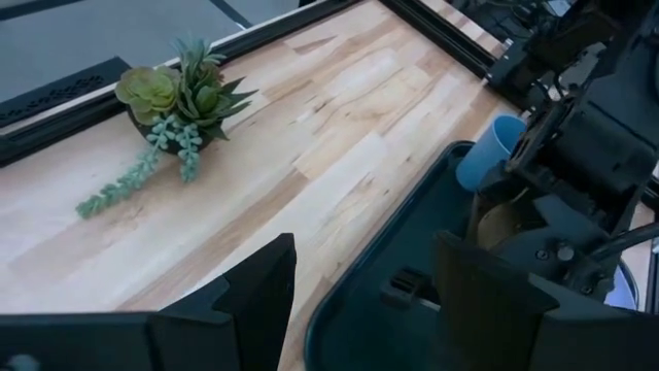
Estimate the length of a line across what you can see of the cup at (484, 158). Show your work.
True size ≈ 12.5 cm
Endpoints: (462, 187), (517, 117)
Apparent size = √((517 − 462)² + (187 − 117)²) = 89 px
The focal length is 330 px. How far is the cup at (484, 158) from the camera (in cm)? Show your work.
Distance = focal length × true size ÷ apparent size = 330 × 12.5 ÷ 89 = 46.3 cm
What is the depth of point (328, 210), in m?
0.43
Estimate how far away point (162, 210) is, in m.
0.37
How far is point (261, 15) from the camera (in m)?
1.95
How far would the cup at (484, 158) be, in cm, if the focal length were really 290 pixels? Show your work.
Distance = focal length × true size ÷ apparent size = 290 × 12.5 ÷ 89 = 40.7 cm
